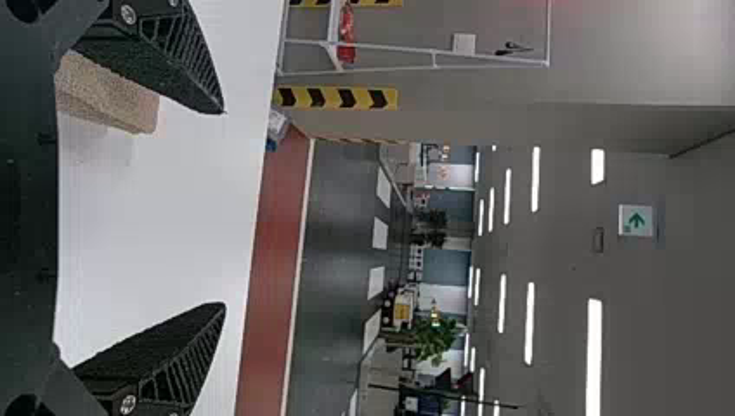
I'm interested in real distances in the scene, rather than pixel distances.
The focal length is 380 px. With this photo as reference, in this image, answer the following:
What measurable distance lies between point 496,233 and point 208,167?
973.5cm

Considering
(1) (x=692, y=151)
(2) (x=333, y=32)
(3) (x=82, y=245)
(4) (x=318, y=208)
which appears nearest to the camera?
(3) (x=82, y=245)

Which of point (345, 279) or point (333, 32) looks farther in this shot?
point (345, 279)

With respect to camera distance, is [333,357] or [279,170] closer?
[279,170]

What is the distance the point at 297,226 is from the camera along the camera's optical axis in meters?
3.03

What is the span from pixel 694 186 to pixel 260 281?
2.90m

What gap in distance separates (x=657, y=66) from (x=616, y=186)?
5.685 ft

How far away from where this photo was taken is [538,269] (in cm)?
587.8

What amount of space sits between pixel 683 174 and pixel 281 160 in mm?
2779

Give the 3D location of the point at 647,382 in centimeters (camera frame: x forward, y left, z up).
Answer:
(277.4, -204.1, -130.9)

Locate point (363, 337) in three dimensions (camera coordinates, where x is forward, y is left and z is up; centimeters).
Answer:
(619.0, 16.4, -215.3)

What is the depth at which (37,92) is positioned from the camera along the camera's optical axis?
9.2 cm

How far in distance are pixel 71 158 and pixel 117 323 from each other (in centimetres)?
14.4

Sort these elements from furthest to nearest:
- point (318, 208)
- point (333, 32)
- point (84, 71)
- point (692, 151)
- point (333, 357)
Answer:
point (333, 357) → point (318, 208) → point (692, 151) → point (333, 32) → point (84, 71)

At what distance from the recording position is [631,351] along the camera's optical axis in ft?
9.89

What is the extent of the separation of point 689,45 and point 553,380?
13.541 ft

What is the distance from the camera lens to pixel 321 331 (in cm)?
380.1

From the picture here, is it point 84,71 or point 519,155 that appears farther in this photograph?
point 519,155

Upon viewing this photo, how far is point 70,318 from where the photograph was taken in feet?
0.92

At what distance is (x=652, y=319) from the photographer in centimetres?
278.5

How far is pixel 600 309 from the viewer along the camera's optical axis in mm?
3621

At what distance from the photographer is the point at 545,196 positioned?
228.63 inches

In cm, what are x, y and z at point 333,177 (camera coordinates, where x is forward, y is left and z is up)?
(395.5, 41.3, 30.1)
